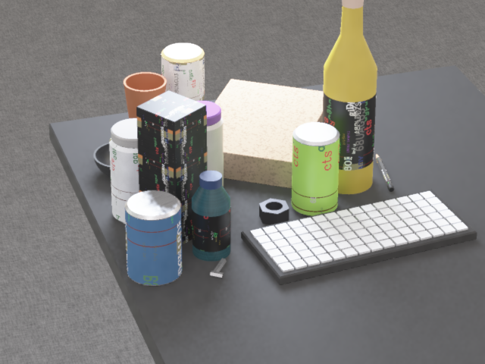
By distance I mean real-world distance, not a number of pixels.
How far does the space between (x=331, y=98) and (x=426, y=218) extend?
21.5 cm

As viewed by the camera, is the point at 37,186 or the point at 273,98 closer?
the point at 273,98

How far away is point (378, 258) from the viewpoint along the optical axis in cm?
238.3

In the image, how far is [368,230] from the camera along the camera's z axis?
2.429 m

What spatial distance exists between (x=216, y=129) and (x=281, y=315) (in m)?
0.341

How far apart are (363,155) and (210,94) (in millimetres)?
2071

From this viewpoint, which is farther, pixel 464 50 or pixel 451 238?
pixel 464 50

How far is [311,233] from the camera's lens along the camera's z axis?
7.946 feet

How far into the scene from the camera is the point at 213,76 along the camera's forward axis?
4.663 metres

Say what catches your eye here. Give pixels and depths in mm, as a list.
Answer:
- bottle (352, 100): 2473 mm

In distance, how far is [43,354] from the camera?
3552 mm

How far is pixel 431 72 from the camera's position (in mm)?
2899

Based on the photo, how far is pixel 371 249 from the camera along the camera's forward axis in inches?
93.90

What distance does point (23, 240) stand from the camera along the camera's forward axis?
3.938 metres

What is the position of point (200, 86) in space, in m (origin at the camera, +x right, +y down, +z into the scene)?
(-0.065, -0.146, 2.695)

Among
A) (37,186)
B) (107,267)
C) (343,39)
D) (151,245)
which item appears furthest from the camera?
(37,186)

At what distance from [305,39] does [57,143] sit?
2.246 metres

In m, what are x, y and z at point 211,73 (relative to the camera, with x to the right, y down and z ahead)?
(-0.082, -0.291, 4.679)
